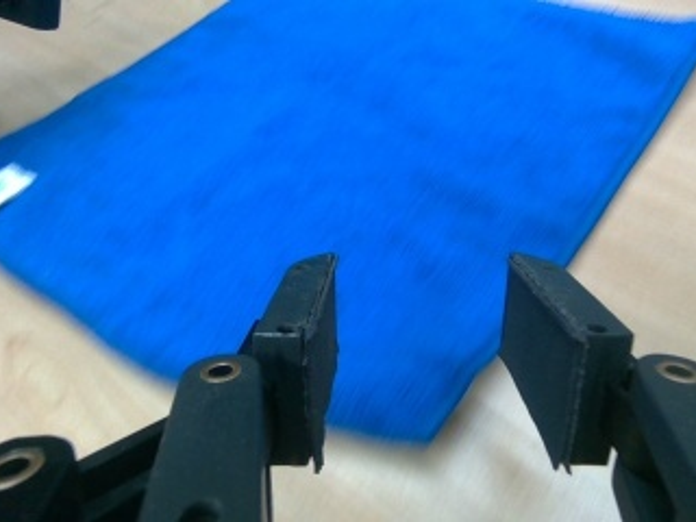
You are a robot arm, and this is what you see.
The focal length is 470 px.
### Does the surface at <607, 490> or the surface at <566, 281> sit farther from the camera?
The surface at <607, 490>

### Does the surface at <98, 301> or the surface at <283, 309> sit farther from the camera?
The surface at <98, 301>

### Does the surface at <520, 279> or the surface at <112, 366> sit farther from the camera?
The surface at <112, 366>

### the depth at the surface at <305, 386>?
73 mm

